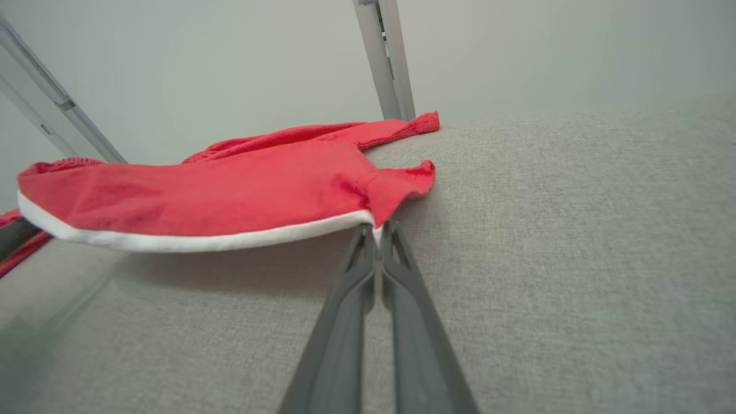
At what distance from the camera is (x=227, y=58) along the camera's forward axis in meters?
0.64

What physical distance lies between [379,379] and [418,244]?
7.7 cm

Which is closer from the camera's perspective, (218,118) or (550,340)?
(550,340)

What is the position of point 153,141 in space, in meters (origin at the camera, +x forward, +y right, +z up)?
(0.897, -0.690, 0.208)

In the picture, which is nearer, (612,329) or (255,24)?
(612,329)

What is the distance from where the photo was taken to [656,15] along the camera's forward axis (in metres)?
0.39

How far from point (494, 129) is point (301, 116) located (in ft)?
1.75

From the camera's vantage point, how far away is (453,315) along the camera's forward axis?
13.6 centimetres

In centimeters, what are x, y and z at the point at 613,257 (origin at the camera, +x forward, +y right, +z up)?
(13.6, 11.9, -2.5)

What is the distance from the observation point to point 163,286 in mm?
209

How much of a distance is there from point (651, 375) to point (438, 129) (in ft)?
0.80

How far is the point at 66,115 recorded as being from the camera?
2.840 feet

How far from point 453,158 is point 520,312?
0.14 m

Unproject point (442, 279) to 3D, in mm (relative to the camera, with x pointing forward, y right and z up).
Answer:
(152, 39, -39)

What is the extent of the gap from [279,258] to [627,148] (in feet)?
0.84

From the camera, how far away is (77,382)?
0.549ft

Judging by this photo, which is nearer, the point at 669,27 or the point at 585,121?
the point at 585,121

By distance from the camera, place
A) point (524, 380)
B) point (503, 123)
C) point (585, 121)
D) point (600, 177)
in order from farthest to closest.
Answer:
1. point (503, 123)
2. point (585, 121)
3. point (600, 177)
4. point (524, 380)

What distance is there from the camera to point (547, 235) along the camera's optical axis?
15.6 centimetres

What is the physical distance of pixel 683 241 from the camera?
0.13 metres

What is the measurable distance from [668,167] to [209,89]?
0.85 metres

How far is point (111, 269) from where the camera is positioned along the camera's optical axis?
0.810ft

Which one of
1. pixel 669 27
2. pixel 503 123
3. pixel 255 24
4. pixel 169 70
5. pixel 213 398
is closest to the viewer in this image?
pixel 213 398
